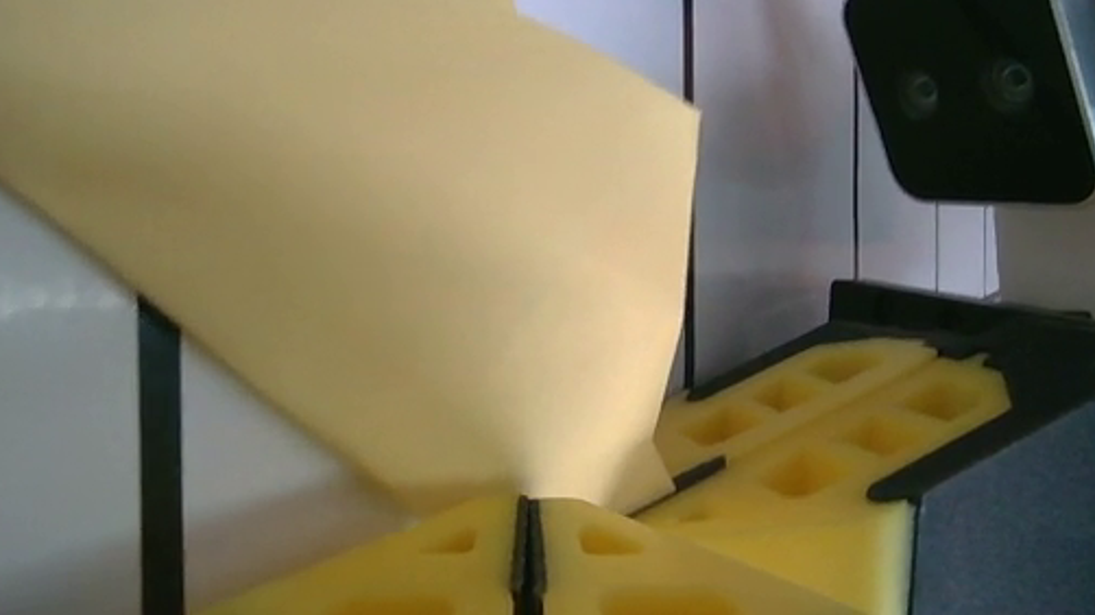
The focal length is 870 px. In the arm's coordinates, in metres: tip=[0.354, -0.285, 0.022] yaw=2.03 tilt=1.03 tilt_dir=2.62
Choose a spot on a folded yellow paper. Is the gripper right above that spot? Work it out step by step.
Folded yellow paper: pixel (260, 131)
Where the gripper would land: (439, 515)
Gap right in the picture ≈ -0.031 m
Gap up in the picture ≈ 0.041 m
Picture right, in the arm's axes = (cos(yaw), sin(yaw)) = (cos(2.03), sin(2.03)) = (-0.443, 0.896)
Picture up, in the arm's axes = (-sin(yaw), cos(yaw)) = (-0.896, -0.443)
Move = gap right × picture right + gap up × picture up = -0.031 × (-0.443, 0.896) + 0.041 × (-0.896, -0.443) = (-0.023, -0.046) m
Target = tip + move = (0.354, -0.285) + (-0.023, -0.046) = (0.331, -0.331) m
Distance to move = √((-0.023)² + (-0.046)²) = 0.051 m
Lined up (within 0.02 m)? 0.051 ≥ 0.02, so no
